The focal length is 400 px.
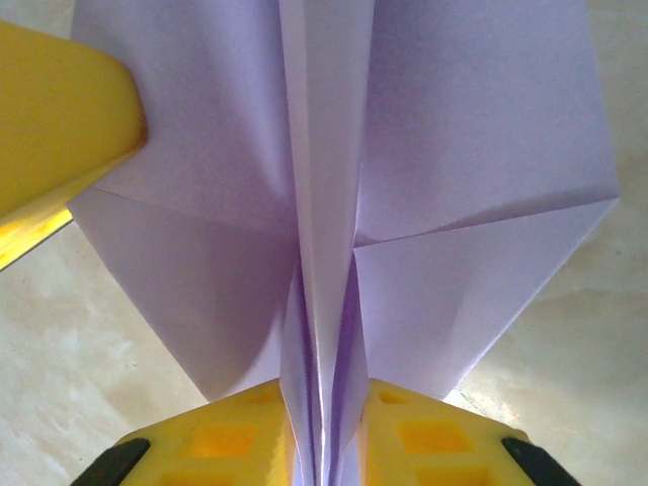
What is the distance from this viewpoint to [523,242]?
0.091 meters

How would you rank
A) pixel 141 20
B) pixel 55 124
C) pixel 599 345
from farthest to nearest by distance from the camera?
pixel 599 345 > pixel 141 20 > pixel 55 124

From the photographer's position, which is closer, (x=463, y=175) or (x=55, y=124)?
(x=55, y=124)

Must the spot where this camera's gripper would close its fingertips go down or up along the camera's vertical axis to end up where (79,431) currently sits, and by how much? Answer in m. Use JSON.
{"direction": "down", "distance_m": 0.050}

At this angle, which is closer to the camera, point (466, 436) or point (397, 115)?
point (466, 436)

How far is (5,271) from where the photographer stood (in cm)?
18.3

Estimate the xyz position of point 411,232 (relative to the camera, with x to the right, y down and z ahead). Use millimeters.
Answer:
(20, -3, 93)

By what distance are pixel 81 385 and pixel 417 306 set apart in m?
0.161

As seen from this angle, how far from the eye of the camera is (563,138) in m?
0.087

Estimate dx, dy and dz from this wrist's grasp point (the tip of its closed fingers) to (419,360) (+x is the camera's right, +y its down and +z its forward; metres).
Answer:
(0.023, -0.007, 0.007)

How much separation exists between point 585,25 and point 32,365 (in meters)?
0.244

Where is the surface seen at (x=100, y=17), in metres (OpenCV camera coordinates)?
(-0.046, -0.047, 0.080)

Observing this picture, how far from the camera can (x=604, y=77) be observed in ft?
0.304

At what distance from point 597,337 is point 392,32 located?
0.091 meters

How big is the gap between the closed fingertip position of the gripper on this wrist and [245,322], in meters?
0.026

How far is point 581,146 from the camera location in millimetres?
88

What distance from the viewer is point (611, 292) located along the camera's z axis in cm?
10.0

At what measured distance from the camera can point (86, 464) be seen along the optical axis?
184 mm

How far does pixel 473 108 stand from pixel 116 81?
0.069m

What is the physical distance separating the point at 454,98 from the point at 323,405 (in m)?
0.074

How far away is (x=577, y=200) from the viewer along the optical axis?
0.090 meters

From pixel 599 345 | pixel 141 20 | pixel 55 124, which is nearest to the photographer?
pixel 55 124

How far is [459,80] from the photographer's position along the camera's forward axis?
0.084m

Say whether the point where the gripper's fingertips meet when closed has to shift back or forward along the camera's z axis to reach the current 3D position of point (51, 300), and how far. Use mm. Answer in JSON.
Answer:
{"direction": "forward", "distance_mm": 81}

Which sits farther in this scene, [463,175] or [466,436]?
[463,175]

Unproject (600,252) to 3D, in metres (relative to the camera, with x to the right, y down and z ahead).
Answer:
(0.070, 0.001, 0.099)

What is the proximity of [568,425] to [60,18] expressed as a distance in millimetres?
216
